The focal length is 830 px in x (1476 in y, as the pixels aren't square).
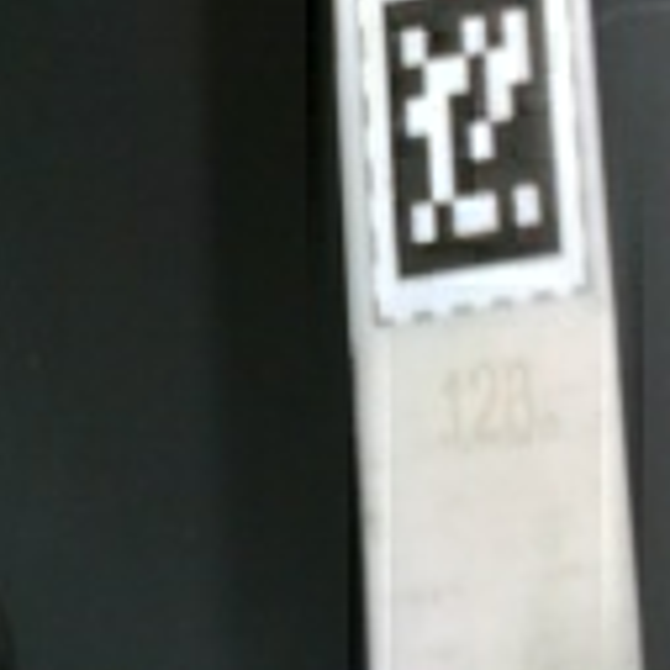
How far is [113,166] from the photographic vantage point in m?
0.133

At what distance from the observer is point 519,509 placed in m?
0.100

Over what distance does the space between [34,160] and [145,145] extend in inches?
0.71

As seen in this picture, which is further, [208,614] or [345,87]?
[208,614]

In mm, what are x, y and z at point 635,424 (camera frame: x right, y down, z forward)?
(46, 8, 130)

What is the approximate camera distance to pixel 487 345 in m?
0.101

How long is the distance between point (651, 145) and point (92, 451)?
0.092m

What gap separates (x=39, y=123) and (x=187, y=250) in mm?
27

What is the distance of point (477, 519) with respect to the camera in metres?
0.100

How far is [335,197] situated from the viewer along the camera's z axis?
0.434 feet

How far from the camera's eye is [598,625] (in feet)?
0.325

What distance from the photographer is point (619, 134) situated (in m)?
0.133

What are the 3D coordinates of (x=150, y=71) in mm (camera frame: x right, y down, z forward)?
(-30, -24, 134)

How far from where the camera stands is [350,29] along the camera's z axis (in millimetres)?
103

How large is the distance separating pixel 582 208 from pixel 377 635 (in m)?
0.038

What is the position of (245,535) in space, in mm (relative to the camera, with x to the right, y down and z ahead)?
(-14, 17, 130)

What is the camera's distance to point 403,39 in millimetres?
103

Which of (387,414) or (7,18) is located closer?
(387,414)

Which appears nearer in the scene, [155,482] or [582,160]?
[582,160]
